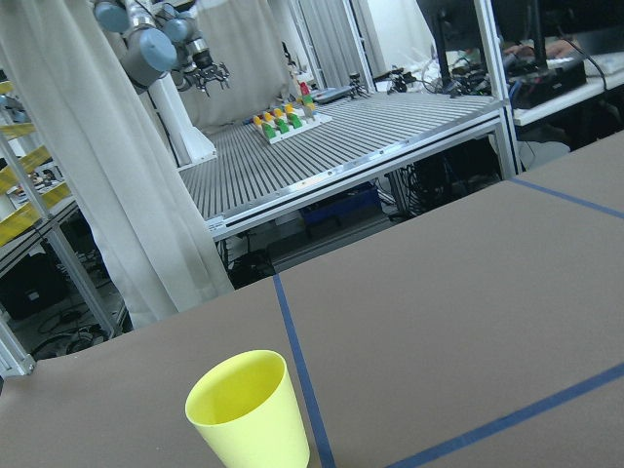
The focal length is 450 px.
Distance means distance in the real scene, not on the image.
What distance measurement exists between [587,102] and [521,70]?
23.7 cm

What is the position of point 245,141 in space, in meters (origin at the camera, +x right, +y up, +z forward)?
(-0.347, 0.490, 2.343)

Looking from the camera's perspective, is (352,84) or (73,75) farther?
(352,84)

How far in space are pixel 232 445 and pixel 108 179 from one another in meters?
0.923

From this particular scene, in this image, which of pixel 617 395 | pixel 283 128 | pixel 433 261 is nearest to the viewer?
pixel 617 395

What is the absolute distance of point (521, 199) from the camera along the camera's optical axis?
2.132 feet

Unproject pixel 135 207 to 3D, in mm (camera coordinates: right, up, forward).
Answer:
(-427, 71, 1093)

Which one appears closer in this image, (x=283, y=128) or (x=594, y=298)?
(x=594, y=298)

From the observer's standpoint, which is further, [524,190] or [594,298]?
[524,190]

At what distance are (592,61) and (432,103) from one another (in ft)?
1.654

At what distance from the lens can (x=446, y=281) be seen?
1.728 feet

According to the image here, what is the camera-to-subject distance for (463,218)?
0.654 m

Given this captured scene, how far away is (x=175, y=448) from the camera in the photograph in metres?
0.420

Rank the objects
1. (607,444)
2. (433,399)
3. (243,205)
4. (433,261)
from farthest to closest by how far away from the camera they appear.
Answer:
1. (243,205)
2. (433,261)
3. (433,399)
4. (607,444)

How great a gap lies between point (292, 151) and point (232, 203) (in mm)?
485

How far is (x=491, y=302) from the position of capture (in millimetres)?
461

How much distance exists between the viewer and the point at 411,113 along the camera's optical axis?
1.585 m

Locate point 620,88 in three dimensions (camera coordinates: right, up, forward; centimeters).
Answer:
(95.6, 46.1, 139.9)

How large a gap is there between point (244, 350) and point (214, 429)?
236mm

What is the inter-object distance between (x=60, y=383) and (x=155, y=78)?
107.3 cm

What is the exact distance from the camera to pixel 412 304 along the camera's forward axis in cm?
50.6

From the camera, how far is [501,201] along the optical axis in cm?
66.4

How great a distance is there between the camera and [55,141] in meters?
1.039
